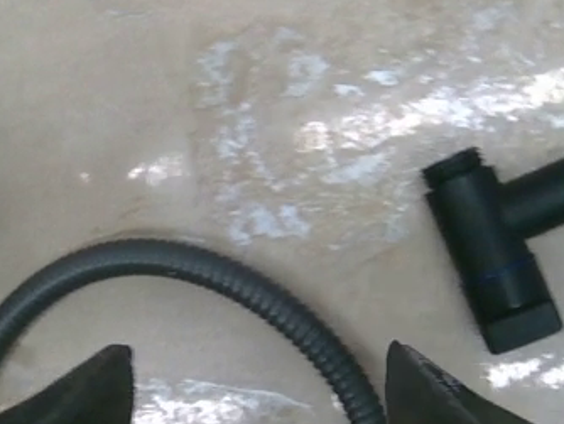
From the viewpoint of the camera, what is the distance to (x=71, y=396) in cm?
10.6

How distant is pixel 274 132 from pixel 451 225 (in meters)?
0.071

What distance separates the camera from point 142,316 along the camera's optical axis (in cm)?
24.9

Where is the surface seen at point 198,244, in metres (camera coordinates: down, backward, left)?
(0.012, -0.245, 0.031)

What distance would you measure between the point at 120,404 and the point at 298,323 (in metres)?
0.100

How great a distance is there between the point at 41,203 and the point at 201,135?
0.228 feet

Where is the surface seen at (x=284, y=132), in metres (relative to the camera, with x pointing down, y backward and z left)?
(-0.027, -0.239, -0.001)

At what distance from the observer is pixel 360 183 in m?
0.234

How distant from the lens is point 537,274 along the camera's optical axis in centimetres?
20.7

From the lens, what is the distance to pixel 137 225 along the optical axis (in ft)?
0.817

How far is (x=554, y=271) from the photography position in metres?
0.223

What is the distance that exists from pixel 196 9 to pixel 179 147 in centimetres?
4.9

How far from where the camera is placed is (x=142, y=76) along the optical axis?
24.7 centimetres

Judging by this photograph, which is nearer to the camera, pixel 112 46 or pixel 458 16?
pixel 458 16

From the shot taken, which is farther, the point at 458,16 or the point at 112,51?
the point at 112,51

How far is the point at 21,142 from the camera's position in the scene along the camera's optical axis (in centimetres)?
25.7

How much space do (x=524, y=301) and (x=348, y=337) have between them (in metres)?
0.062

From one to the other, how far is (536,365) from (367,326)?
5.9cm

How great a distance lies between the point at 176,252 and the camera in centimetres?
23.7

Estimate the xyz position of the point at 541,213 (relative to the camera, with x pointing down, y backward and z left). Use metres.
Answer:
(0.001, -0.206, -0.079)
